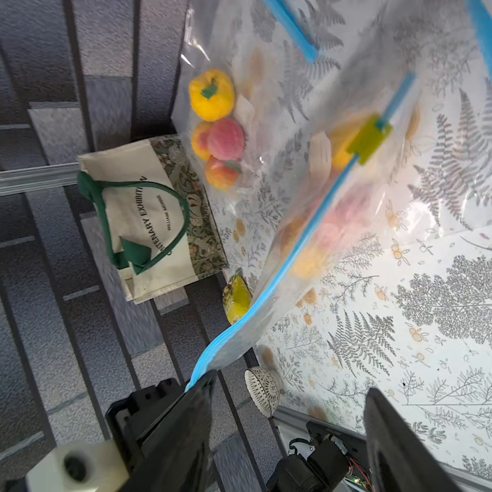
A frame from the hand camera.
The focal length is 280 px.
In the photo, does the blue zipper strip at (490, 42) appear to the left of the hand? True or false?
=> false
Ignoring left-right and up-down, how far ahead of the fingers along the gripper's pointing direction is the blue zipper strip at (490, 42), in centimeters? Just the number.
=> 18.5
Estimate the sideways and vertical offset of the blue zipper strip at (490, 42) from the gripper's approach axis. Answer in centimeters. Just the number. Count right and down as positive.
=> [15.1, -12.5]
